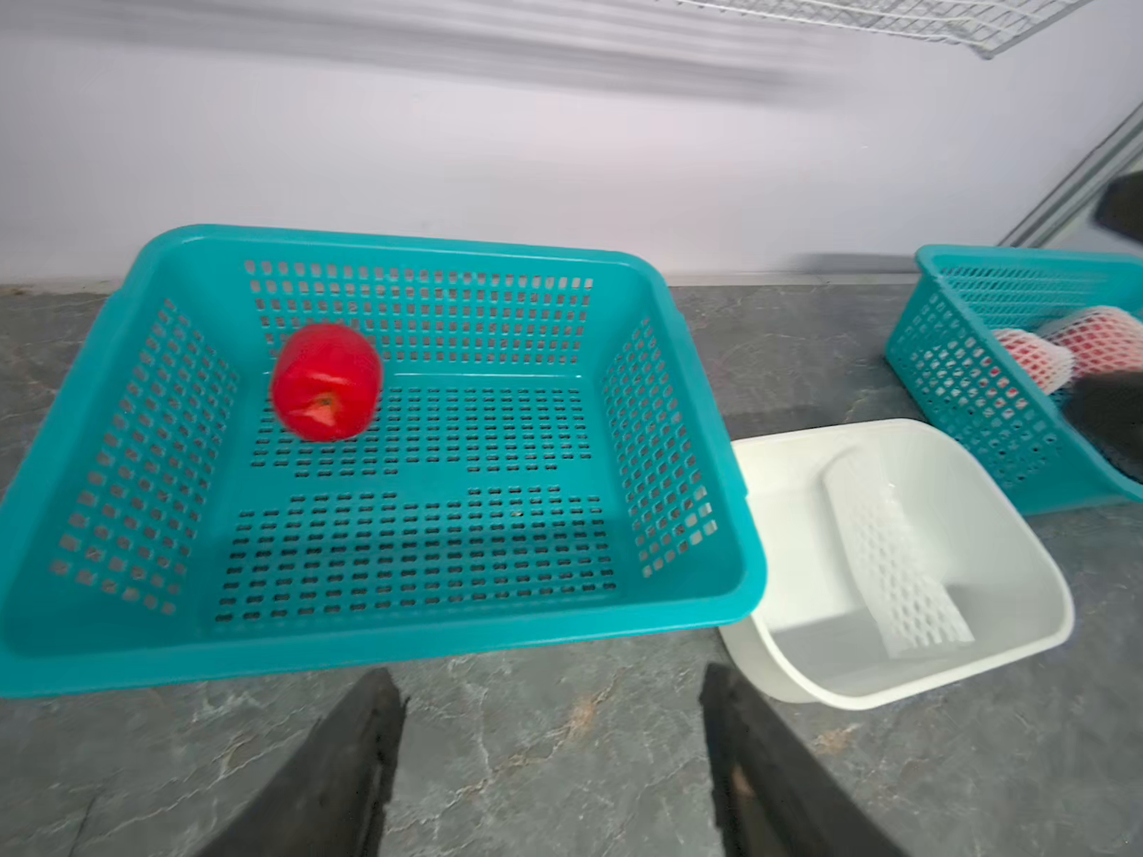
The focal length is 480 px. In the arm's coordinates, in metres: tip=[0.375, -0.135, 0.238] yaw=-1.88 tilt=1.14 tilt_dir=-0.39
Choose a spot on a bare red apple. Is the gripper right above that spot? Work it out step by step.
Bare red apple: at (327, 381)
Where the gripper would land: (471, 778)
Error right in the picture ≈ -0.115 m
Error up in the picture ≈ 0.194 m
Picture right, in the arm's axes = (cos(yaw), sin(yaw)) = (cos(-1.88), sin(-1.88)) = (-0.304, -0.953)
Picture up, in the arm's axes = (-sin(yaw), cos(yaw)) = (0.953, -0.304)
Move = error right × picture right + error up × picture up = -0.115 × (-0.304, -0.953) + 0.194 × (0.953, -0.304) = (0.220, 0.051) m
Target = tip + move = (0.375, -0.135) + (0.220, 0.051) = (0.595, -0.084) m
Length of the move = √(0.220² + 0.051²) = 0.226 m
Lined up (within 0.02 m)? 0.226 ≥ 0.02, so no
